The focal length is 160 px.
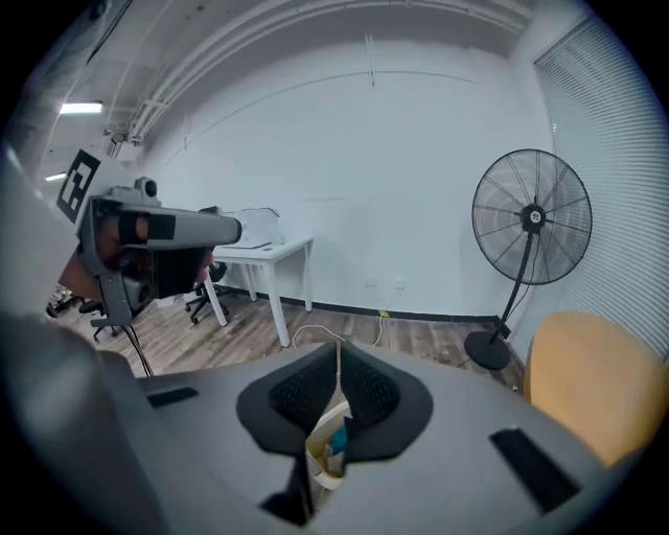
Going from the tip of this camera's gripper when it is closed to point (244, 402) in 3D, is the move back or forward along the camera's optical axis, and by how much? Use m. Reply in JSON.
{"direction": "back", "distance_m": 0.061}

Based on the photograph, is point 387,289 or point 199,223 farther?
point 387,289

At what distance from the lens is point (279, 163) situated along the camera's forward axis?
1270 mm

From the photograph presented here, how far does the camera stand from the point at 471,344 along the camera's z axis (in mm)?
1026

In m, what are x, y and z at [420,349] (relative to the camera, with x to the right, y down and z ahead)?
(0.664, 0.674, 1.107)

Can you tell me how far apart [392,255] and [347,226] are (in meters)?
0.455

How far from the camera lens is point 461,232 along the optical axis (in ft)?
3.585

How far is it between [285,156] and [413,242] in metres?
1.353

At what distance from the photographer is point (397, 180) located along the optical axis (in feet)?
3.627

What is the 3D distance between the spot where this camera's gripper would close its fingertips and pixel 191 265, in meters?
0.151

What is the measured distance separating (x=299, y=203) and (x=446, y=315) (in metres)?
1.753

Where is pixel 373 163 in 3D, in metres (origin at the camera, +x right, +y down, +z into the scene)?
(0.280, -0.799, 1.104)

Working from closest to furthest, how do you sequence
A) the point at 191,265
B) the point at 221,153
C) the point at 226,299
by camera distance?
the point at 191,265
the point at 221,153
the point at 226,299

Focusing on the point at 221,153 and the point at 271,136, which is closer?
the point at 271,136

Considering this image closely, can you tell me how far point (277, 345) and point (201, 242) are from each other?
1344mm

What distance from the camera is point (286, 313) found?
1592mm

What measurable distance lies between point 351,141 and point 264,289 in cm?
176.9

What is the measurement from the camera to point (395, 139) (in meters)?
0.998

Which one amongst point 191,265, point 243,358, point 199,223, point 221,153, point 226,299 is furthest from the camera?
point 226,299

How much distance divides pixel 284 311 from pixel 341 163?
153.1cm

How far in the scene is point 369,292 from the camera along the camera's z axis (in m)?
1.467

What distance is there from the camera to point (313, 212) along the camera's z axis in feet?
4.436

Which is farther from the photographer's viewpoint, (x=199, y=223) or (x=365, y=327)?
(x=365, y=327)

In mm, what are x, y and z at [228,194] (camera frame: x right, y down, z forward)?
(-1239, -803, 1509)

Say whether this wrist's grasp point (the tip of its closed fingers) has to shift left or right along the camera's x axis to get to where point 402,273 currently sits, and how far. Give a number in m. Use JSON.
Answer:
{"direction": "right", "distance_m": 0.575}

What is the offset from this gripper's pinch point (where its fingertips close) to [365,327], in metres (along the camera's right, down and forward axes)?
(0.260, 0.519, 1.294)

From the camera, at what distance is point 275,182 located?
133.9 centimetres
